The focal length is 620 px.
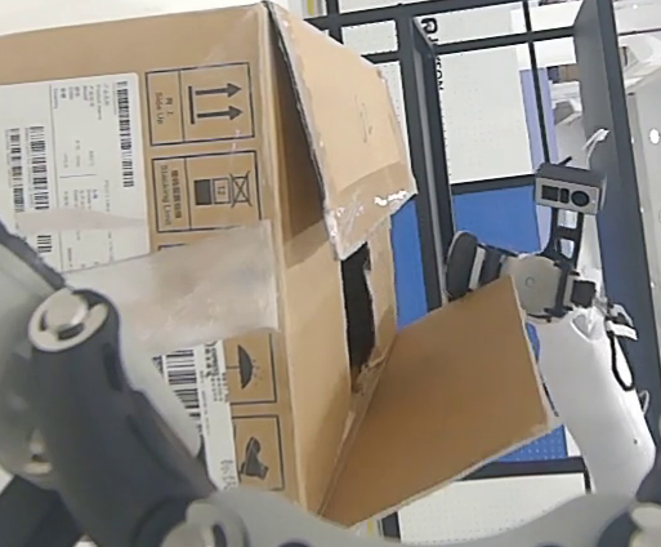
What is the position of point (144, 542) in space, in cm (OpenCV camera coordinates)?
(-1.9, 2.8, 7.5)

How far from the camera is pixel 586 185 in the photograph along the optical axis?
550 millimetres

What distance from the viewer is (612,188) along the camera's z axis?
102.8 centimetres

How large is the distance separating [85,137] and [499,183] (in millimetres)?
3049

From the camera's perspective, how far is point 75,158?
28.1 cm

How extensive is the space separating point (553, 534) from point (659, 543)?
10 millimetres

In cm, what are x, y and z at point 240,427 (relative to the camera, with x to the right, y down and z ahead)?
(-3.6, 6.2, 27.9)

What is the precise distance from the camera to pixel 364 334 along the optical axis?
1.502 feet

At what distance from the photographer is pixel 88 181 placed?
0.922 feet

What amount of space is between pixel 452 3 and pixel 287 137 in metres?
0.805

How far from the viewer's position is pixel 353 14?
1006 millimetres

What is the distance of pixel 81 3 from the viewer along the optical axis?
15.46 inches

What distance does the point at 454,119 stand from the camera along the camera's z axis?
3.140 metres

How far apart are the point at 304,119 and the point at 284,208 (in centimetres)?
4.1

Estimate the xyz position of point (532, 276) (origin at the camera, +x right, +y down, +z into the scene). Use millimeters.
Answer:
(184, 6, 560)

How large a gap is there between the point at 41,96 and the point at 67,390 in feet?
0.784

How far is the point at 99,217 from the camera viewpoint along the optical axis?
0.924 feet
